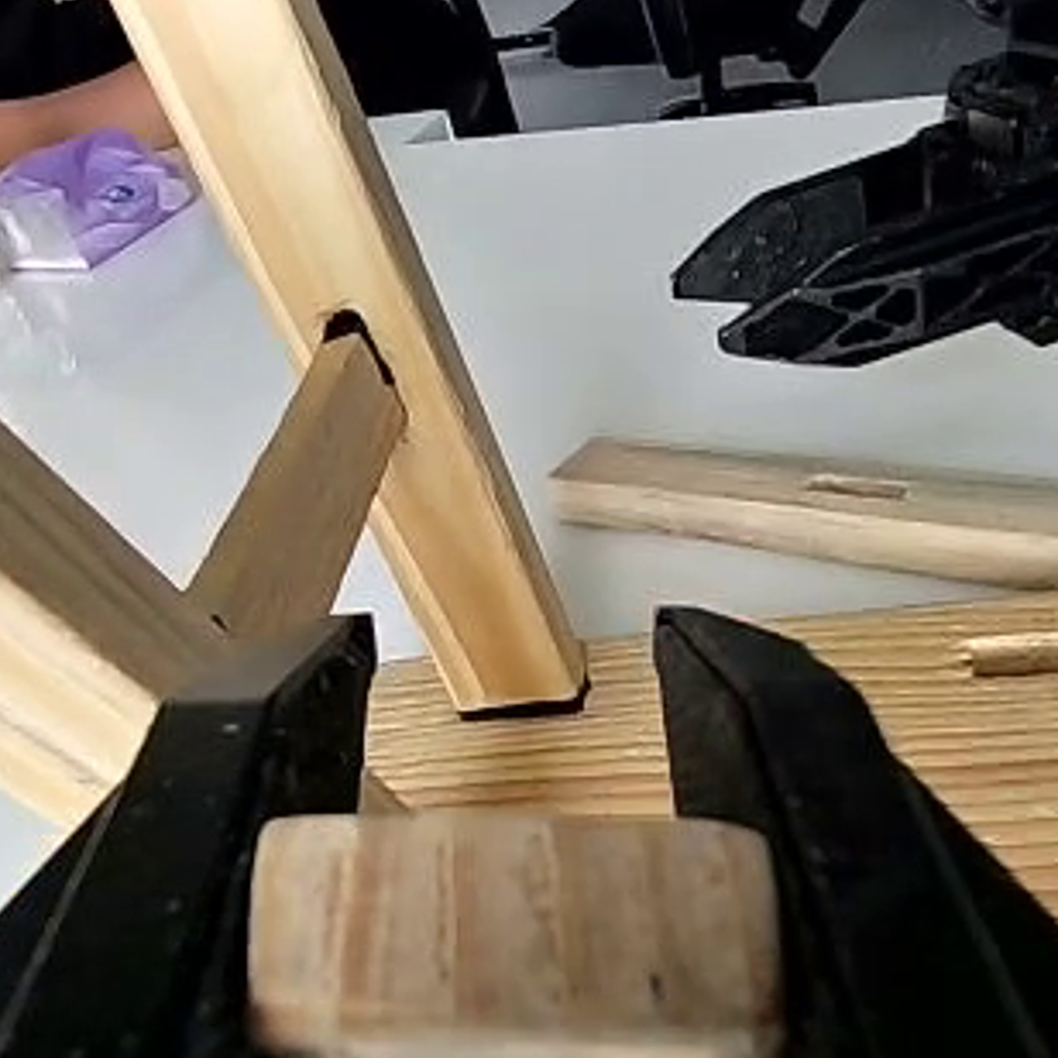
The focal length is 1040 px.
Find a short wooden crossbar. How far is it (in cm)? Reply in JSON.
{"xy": [516, 963], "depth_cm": 6.1}
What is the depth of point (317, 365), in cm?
21.1
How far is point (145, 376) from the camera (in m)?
0.581
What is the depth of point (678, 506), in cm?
35.4
